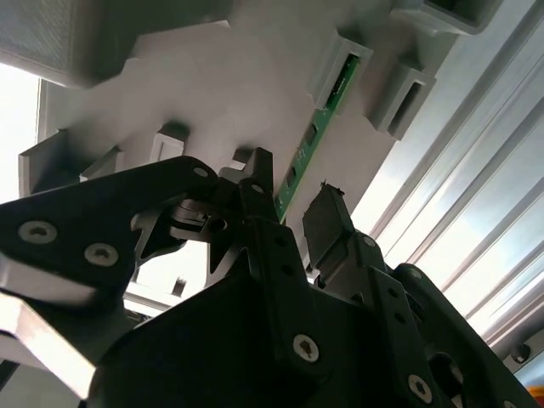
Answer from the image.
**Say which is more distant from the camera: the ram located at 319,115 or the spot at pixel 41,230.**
Between the ram located at 319,115 and the spot at pixel 41,230, the object deeper in the scene is the ram located at 319,115.

